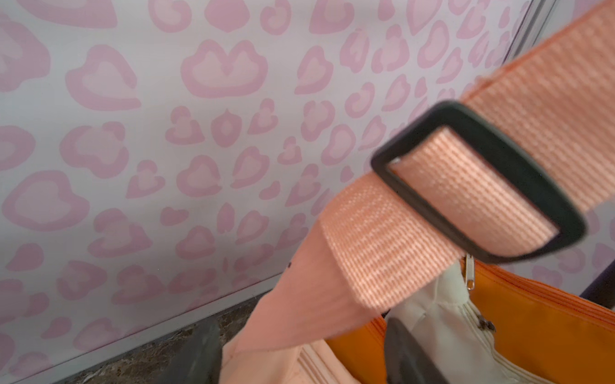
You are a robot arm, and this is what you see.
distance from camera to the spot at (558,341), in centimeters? 29.0 centimeters, roughly.
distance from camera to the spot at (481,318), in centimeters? 23.7 centimeters, roughly.
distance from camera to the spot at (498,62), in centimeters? 60.8 centimeters, roughly.
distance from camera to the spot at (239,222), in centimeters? 48.4 centimeters, roughly.
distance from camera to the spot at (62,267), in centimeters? 36.8 centimeters, roughly.
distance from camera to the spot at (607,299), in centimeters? 29.6 centimeters, roughly.
